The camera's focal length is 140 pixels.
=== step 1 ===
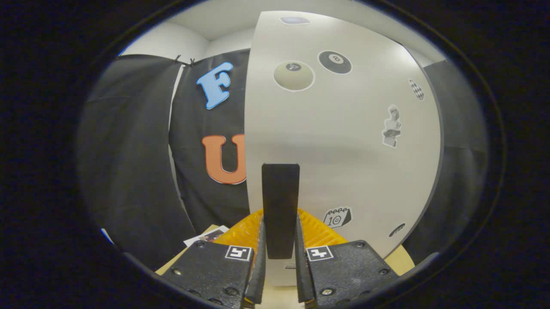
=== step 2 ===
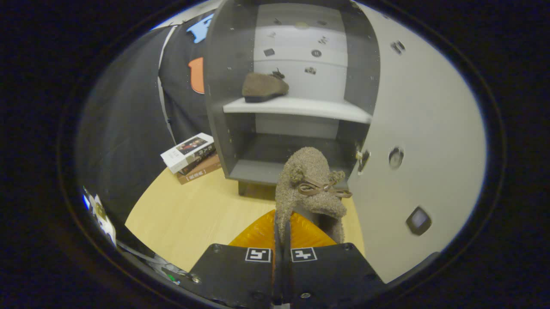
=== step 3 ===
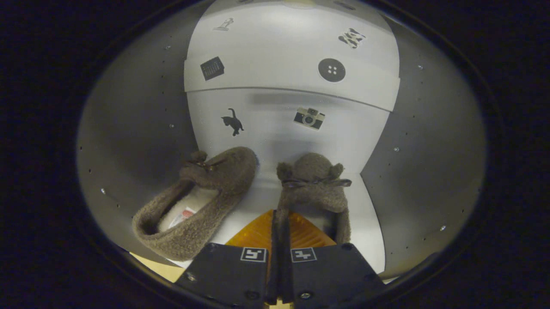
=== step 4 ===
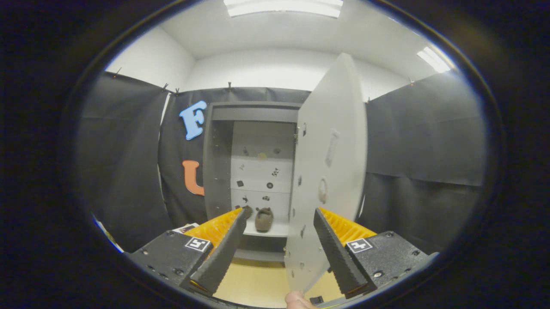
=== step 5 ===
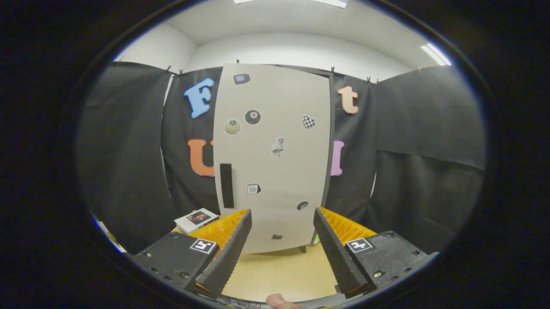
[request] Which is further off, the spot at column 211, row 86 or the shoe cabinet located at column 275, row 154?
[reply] the spot at column 211, row 86
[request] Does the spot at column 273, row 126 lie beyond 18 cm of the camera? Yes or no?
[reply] yes
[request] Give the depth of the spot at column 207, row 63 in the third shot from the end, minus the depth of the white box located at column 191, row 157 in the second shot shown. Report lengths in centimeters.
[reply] -37.3 cm
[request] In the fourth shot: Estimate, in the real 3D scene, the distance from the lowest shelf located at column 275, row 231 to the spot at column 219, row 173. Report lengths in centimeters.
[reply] roughly 41.8 cm
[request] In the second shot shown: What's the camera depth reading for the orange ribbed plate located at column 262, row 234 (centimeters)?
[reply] roughly 9.7 cm
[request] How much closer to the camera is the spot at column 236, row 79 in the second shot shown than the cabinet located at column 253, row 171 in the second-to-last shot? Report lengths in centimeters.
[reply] 48.3 cm
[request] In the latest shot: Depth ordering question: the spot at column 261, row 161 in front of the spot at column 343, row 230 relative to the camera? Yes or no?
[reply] no
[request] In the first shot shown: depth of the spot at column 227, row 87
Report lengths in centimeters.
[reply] roughly 69.9 cm
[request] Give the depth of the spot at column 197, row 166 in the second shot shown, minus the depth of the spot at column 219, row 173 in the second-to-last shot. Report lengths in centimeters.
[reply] -9.3 cm
